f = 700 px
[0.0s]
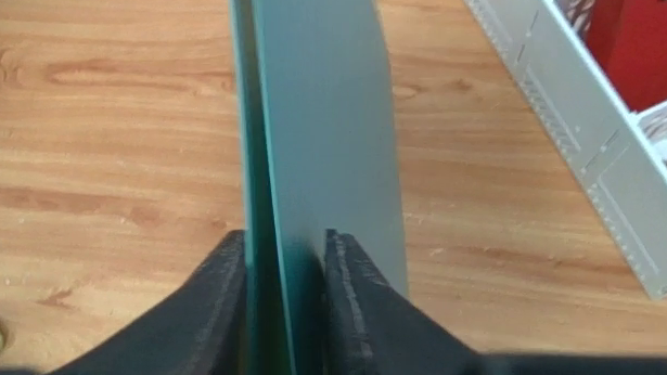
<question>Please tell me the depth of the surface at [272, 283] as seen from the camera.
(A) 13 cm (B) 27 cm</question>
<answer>A</answer>
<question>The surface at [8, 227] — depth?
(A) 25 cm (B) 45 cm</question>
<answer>B</answer>
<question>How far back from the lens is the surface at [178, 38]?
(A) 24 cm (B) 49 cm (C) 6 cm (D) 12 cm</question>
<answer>B</answer>
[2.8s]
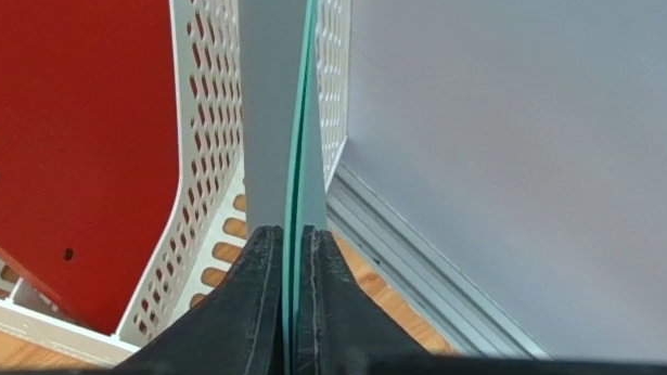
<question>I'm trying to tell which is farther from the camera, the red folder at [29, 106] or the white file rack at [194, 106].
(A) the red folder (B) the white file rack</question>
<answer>B</answer>
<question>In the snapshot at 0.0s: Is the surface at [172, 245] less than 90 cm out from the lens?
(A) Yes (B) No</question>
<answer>A</answer>
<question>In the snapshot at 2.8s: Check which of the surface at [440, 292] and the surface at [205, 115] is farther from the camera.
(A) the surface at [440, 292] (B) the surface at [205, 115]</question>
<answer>A</answer>
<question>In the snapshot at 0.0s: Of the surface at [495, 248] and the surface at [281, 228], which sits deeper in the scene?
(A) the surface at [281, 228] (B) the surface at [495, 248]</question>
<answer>B</answer>
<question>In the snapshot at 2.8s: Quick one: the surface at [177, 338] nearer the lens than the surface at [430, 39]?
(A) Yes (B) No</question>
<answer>A</answer>
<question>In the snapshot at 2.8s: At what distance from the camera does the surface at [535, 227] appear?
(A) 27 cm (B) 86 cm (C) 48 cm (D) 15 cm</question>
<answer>C</answer>
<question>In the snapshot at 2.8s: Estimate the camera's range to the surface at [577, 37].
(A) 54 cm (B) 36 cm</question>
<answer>B</answer>
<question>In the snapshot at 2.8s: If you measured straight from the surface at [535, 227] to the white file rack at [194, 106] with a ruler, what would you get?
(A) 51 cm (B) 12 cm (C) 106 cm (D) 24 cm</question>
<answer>D</answer>
